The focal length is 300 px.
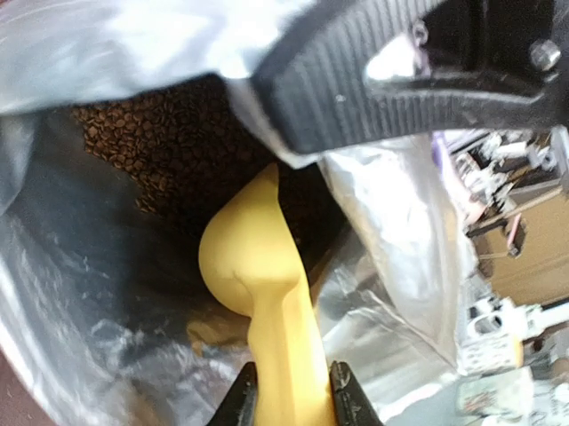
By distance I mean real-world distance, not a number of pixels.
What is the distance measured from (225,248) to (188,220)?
164mm

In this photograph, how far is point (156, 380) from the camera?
194mm

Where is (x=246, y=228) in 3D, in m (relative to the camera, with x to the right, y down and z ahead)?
(-0.019, 0.003, 0.121)

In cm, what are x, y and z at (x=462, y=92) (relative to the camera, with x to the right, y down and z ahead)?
(3.2, -2.4, 4.6)

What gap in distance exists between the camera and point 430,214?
76 millimetres

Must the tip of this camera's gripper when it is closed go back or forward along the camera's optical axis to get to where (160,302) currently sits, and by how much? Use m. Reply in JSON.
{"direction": "forward", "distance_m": 0.131}

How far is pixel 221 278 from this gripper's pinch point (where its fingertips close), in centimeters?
5.1

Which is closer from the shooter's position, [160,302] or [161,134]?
[160,302]

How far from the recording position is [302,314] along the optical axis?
0.095 metres

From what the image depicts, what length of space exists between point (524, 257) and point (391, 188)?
2.801 m

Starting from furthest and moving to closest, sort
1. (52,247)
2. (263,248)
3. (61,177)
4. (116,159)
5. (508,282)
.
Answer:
(508,282) → (116,159) → (61,177) → (52,247) → (263,248)

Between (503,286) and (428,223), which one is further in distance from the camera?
(503,286)

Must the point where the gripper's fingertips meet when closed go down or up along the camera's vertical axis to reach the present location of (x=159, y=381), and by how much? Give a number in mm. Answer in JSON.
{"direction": "down", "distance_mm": 72}

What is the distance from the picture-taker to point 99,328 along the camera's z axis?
0.184 meters

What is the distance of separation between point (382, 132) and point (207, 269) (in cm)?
10.4

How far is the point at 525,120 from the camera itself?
0.053 m

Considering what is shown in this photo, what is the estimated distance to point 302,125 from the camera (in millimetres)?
40

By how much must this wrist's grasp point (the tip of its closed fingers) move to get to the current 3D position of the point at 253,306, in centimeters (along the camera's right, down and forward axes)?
(-1.6, -2.0, 1.9)

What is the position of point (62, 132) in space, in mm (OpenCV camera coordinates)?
(-212, -83, 212)

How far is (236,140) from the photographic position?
27.4cm

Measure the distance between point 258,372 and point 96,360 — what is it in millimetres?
172

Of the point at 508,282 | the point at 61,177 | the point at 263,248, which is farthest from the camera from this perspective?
the point at 508,282

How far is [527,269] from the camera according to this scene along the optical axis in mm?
2017

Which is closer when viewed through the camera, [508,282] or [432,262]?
[432,262]

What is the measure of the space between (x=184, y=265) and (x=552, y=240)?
276.6 cm

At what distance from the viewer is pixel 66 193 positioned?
0.201 m

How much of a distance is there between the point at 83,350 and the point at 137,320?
0.167 ft
